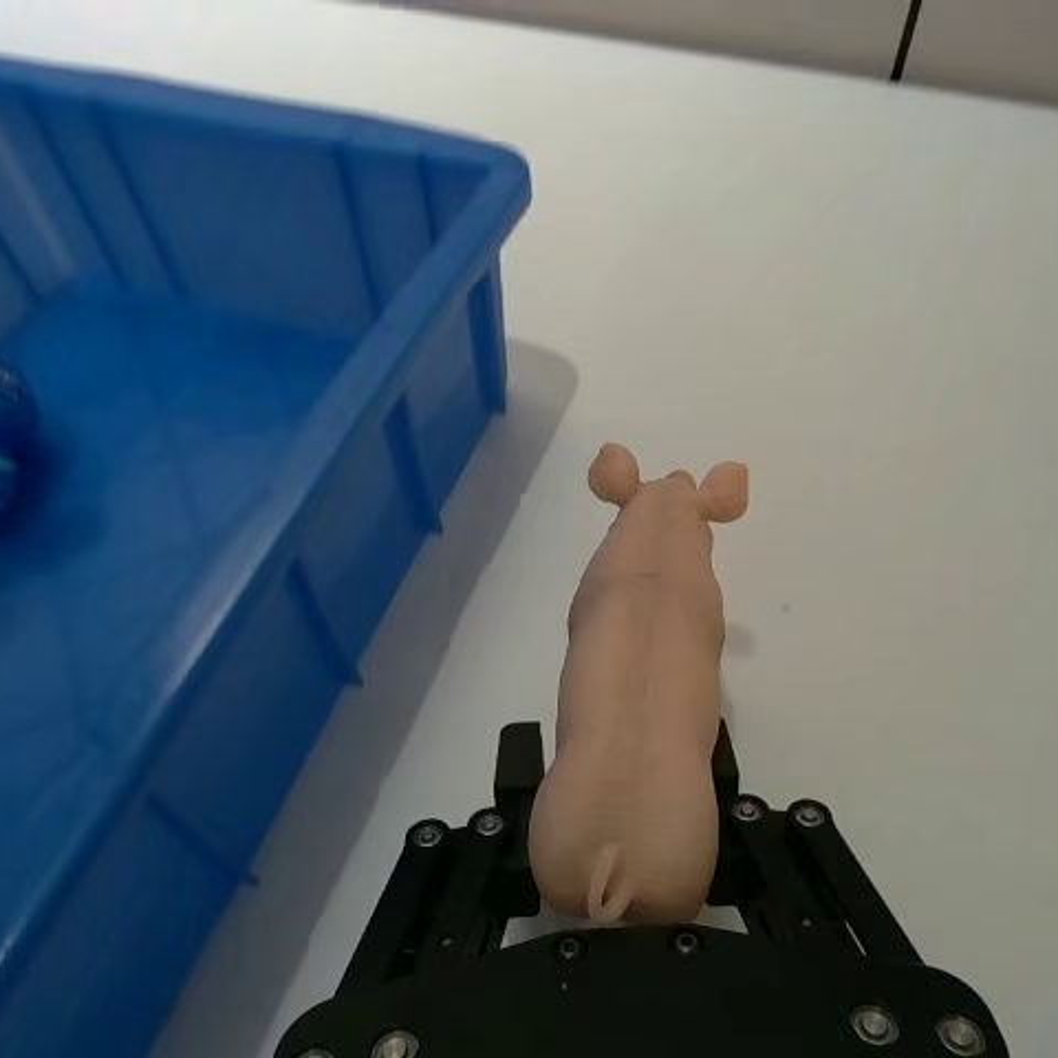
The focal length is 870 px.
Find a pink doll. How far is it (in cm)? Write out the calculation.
Position in the image: (638, 649)
Edge pixels: (560, 676), (721, 700)
Size in pixels = sqrt((721 - 560)^2 + (700 - 676)^2) = 163 px
Real size: about 2.8 cm
Depth = focal length * real size / size in pixels = 870 * 2.8 / 163 = 14.9 cm
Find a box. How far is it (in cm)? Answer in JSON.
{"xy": [463, 159], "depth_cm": 21.5}
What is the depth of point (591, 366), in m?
0.277
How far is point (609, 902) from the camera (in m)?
0.132
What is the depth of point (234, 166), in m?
0.239
